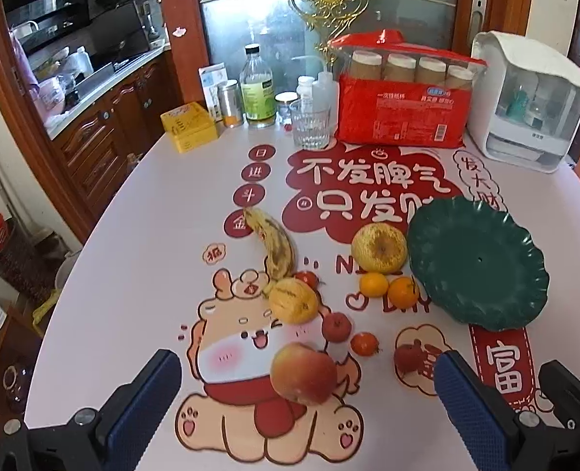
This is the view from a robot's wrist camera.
the spot at (x=331, y=363) distance from lens - 27 centimeters.
the white dispenser box near (x=532, y=105) to the red-yellow apple near (x=303, y=373) straight line - 68 centimeters.
the yellow box near (x=188, y=126) z distance from camera - 63 centimeters.
3D distance between the yellow pear near (x=293, y=301) and the spotted banana near (x=273, y=246) - 10 centimeters.
